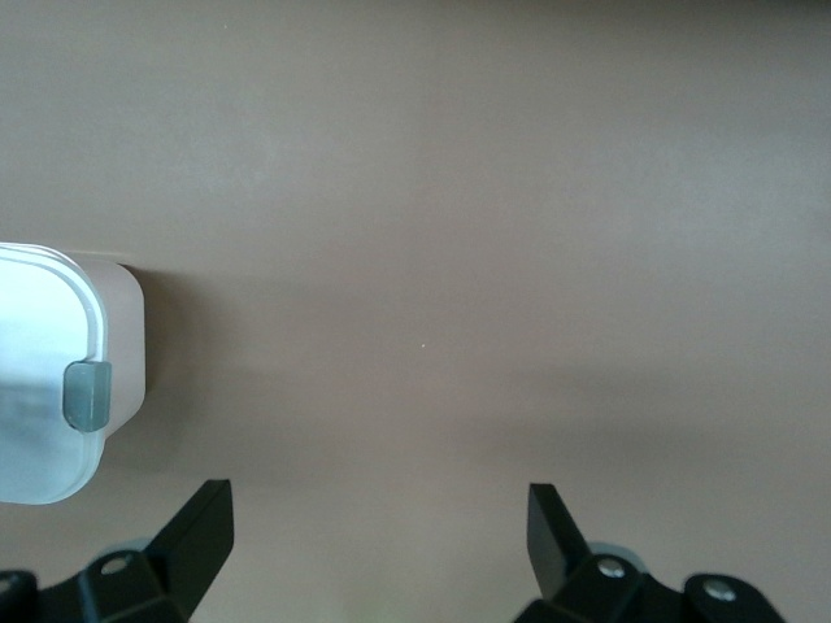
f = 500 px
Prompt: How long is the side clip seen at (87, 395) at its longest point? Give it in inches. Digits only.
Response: 2.6

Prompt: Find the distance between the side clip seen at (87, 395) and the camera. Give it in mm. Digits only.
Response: 447

